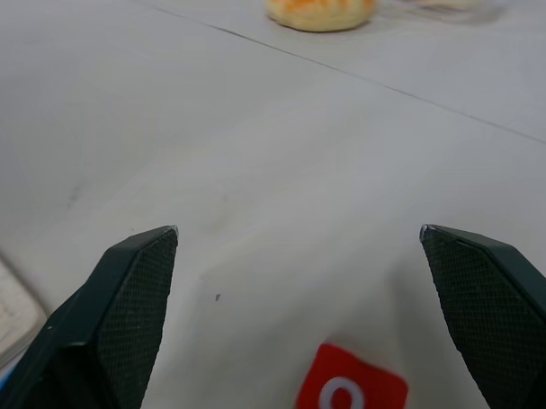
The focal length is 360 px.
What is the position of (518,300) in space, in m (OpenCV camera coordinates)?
(0.044, 0.017, 0.065)

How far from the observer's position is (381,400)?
101mm

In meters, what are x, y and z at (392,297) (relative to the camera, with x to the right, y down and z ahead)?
(0.040, 0.032, 0.121)

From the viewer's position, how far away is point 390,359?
109 mm

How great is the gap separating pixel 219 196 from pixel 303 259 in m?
0.048

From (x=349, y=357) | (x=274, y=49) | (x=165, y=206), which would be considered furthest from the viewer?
(x=274, y=49)

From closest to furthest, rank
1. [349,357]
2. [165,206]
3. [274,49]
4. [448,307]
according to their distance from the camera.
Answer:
1. [448,307]
2. [349,357]
3. [165,206]
4. [274,49]

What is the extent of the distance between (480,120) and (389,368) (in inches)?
5.76

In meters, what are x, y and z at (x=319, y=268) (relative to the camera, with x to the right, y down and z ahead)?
(0.017, 0.024, 0.133)

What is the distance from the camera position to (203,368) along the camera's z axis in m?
0.108

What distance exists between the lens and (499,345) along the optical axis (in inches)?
2.76

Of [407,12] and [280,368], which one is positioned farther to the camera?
[407,12]

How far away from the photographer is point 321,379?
0.106 m

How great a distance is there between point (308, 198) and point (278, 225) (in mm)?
20

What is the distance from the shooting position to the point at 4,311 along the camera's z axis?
0.406 ft

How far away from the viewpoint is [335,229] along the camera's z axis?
14.4 cm

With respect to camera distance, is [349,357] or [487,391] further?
[349,357]

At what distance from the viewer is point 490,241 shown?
0.265 feet

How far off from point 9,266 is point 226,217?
0.284 feet

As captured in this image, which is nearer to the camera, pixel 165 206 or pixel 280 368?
pixel 280 368

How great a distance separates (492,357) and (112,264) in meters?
0.078

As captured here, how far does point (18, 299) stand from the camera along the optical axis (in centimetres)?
12.7
